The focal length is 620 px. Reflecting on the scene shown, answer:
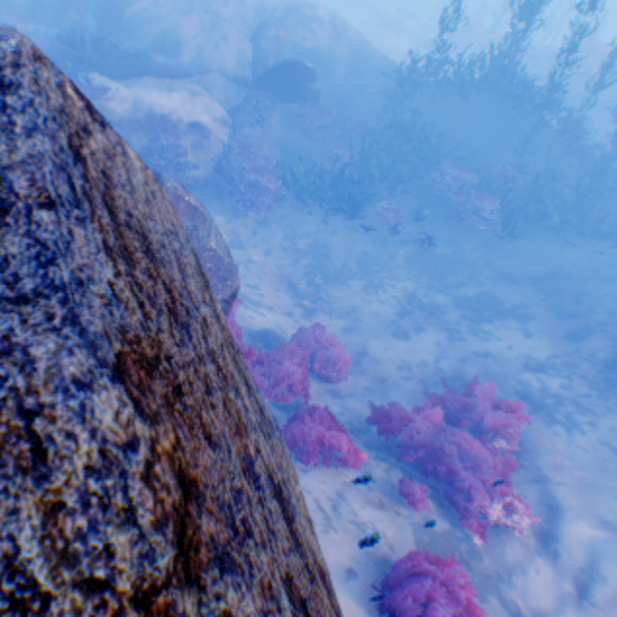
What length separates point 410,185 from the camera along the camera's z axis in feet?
58.8

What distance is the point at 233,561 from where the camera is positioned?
1597 mm

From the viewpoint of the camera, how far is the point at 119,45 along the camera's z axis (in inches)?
661

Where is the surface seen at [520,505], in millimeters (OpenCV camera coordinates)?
(2695, 2520, 8382)

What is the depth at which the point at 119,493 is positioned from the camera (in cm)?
133

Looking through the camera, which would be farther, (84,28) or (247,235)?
(84,28)

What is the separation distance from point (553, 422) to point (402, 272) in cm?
561

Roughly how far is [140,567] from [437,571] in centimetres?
548

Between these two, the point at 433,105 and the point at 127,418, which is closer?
the point at 127,418

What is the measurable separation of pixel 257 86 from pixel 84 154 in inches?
671

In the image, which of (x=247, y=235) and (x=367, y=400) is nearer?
(x=367, y=400)

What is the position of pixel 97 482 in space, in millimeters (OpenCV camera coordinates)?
(-450, 366, 1295)

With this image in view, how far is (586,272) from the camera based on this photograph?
50.8 ft

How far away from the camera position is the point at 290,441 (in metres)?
8.20

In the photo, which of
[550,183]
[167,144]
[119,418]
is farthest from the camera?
[550,183]

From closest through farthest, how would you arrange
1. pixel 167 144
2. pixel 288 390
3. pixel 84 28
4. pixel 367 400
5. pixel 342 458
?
pixel 342 458, pixel 288 390, pixel 367 400, pixel 167 144, pixel 84 28

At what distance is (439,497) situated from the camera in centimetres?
844

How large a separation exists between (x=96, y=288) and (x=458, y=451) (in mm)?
8050

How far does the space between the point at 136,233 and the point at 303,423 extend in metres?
6.62

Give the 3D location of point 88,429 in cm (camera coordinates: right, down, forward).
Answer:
(-48, 26, 132)

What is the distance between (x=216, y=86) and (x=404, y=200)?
20.6ft

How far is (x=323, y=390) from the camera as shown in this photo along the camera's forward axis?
35.0ft

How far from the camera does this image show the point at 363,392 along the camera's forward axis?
10971 mm
